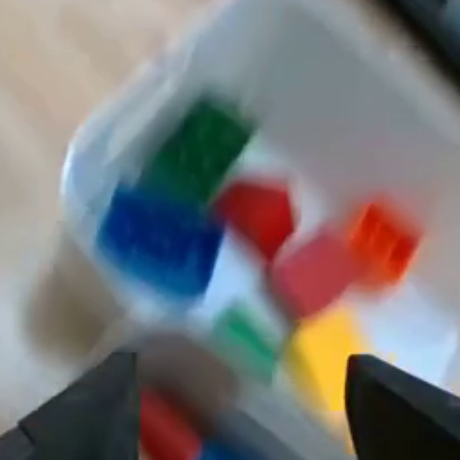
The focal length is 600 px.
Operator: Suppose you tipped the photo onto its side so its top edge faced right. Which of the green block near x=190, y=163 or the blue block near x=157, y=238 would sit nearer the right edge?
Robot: The green block
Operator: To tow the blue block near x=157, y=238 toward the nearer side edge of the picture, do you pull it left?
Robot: Yes
